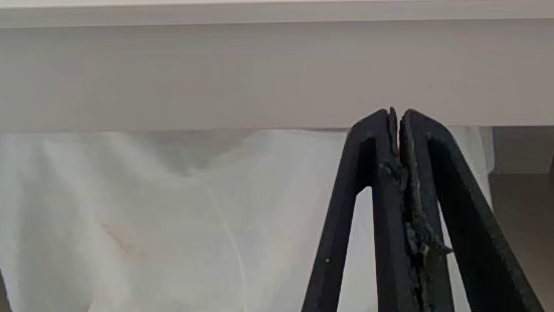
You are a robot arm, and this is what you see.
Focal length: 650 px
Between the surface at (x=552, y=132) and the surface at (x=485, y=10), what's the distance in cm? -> 59 cm.
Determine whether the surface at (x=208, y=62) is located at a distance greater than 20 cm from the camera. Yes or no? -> Yes.
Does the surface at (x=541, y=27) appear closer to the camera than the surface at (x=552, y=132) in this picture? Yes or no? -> Yes.
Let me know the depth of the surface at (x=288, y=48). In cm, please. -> 40 cm.
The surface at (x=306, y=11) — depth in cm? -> 37 cm.
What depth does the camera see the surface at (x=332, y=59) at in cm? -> 40 cm.
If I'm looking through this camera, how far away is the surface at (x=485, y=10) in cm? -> 36 cm.
